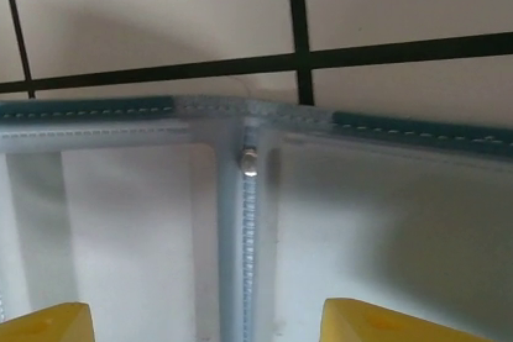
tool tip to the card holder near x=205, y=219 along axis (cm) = 2.8
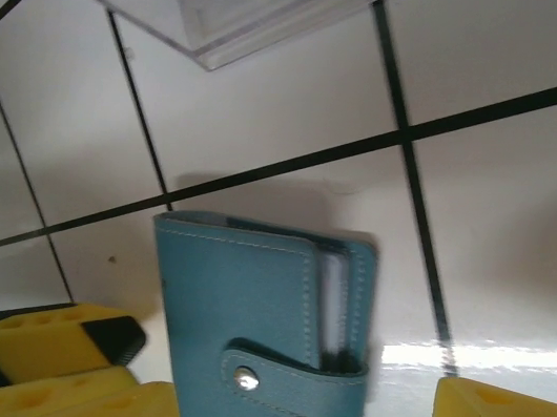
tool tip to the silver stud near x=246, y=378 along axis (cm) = 3.9
